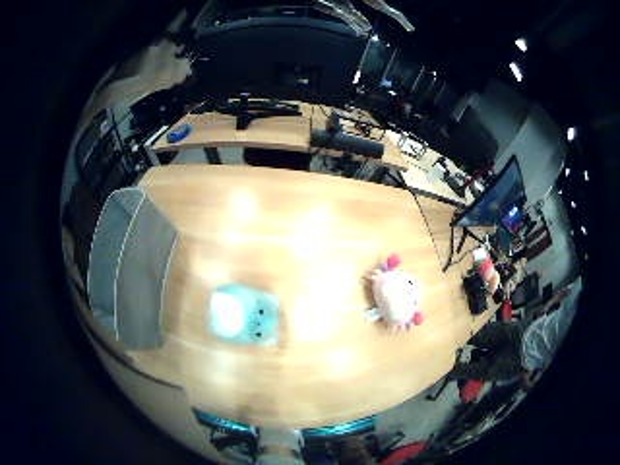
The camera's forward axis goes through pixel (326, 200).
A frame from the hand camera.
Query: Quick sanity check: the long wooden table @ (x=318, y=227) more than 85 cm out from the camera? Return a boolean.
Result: false
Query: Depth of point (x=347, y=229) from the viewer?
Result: 41.3 cm
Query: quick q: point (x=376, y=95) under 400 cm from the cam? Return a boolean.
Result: true
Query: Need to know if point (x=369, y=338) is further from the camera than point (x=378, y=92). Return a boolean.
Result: false
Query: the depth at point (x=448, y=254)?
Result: 48.6 cm
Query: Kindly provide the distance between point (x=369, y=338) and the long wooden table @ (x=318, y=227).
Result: 30.4 cm
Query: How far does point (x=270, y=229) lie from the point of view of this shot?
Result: 36.1 cm
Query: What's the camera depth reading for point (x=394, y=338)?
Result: 25.9 cm
